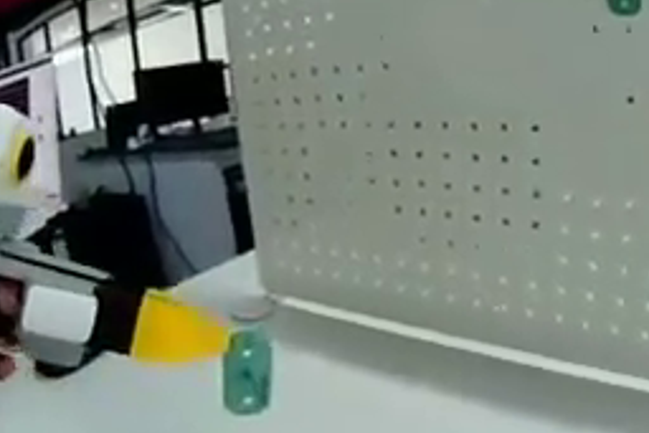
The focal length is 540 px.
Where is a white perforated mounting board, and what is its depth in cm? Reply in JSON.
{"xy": [629, 203], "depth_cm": 34.2}
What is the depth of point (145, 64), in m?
4.991
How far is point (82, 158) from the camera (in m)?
2.867
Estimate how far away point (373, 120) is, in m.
0.458
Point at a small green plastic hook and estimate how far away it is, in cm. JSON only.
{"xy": [247, 370], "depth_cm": 24.5}
